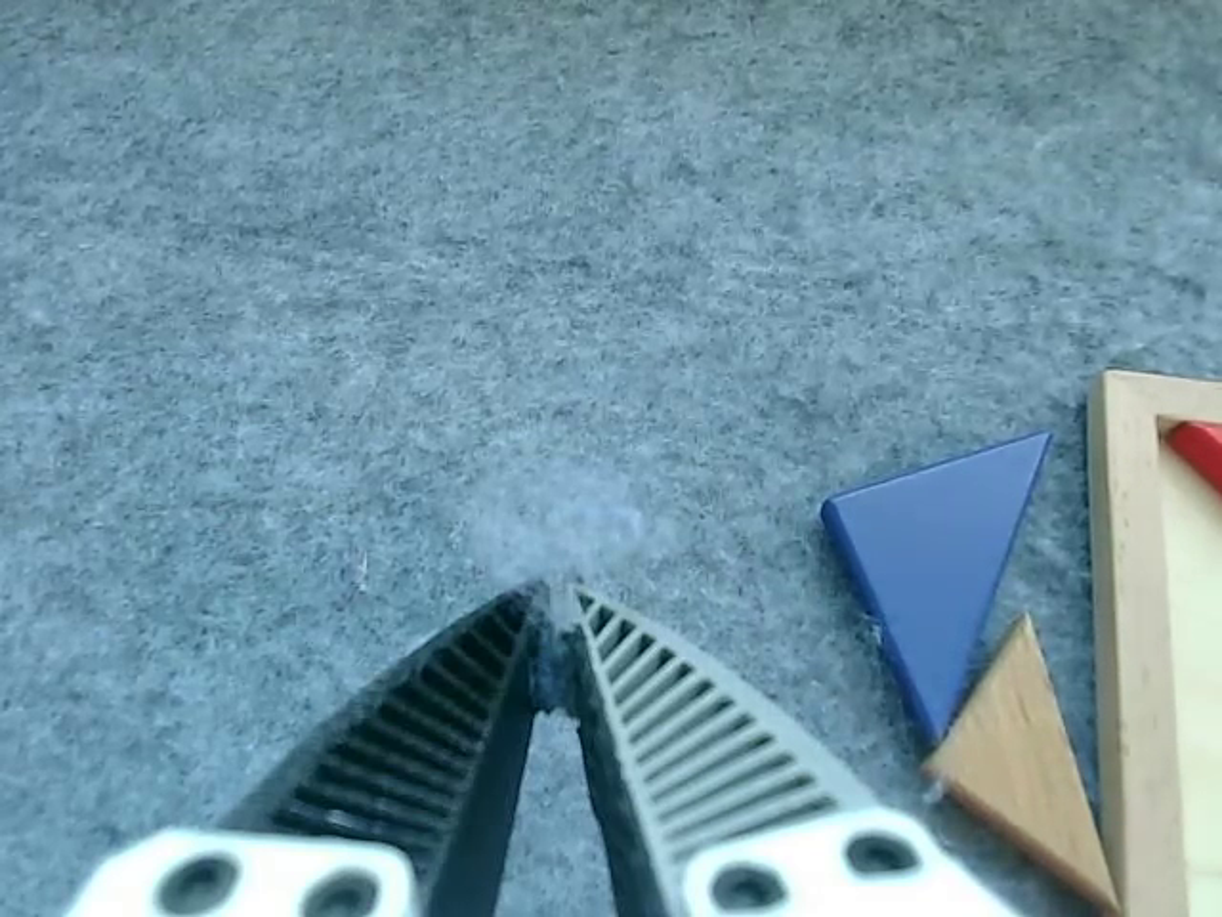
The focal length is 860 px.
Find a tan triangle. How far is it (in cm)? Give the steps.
Pixel: (1003, 763)
Edges: (958, 798), (1076, 761)
Apparent size = √((1076 − 958)² + (798 − 761)²) = 124 px
Real size ≈ 2.1 cm
Depth = focal length × real size ÷ apparent size = 860 × 2.1 ÷ 124 = 14.6 cm
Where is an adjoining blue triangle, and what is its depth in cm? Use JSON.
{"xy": [923, 535], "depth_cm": 15.9}
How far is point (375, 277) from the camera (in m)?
0.20
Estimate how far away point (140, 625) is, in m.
0.17
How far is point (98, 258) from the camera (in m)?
0.21
